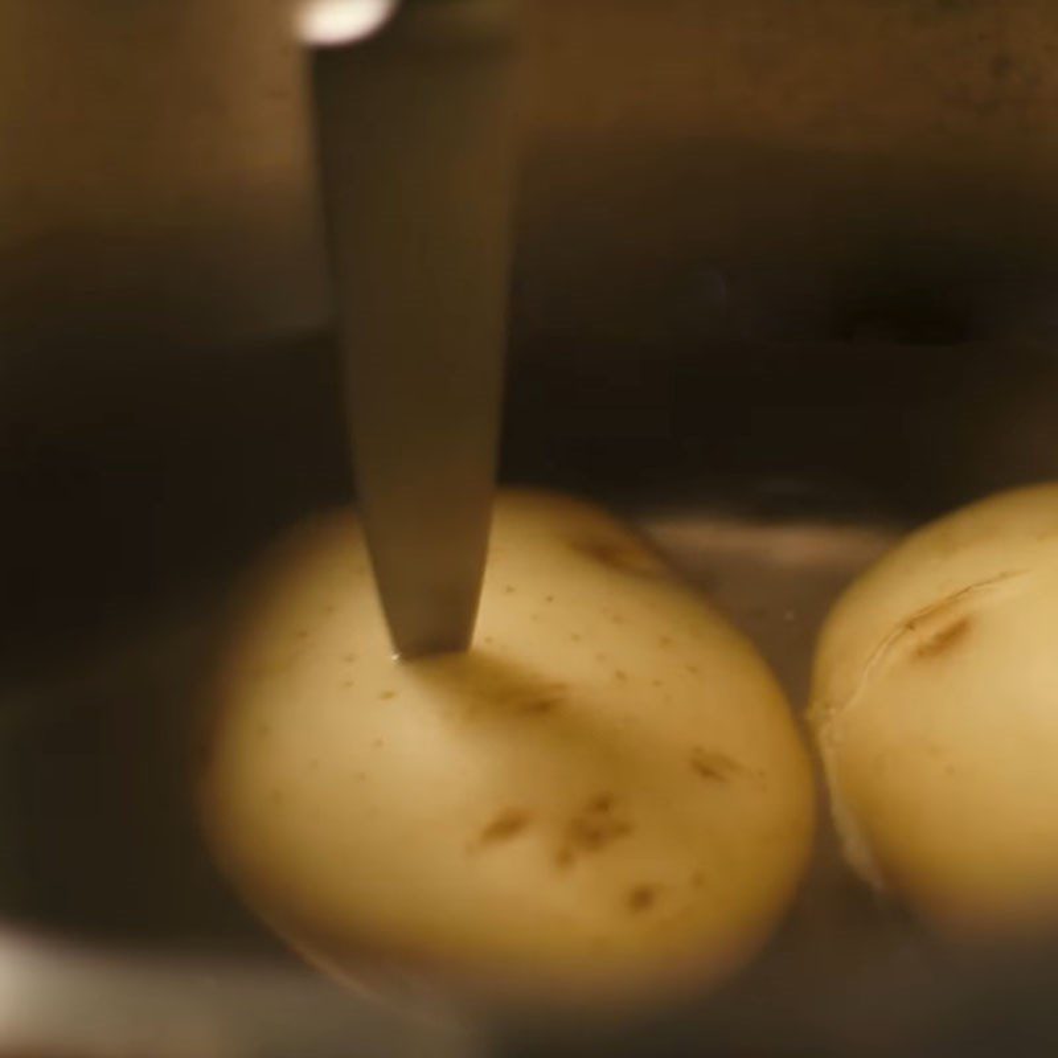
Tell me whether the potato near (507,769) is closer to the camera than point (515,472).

Yes.

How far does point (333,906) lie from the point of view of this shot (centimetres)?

Around 24.0 cm.

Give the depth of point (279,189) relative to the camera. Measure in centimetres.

Around 34.8 cm.

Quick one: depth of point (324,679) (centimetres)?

Around 25.9 cm.

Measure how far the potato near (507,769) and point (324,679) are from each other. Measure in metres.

Around 0.025 m.

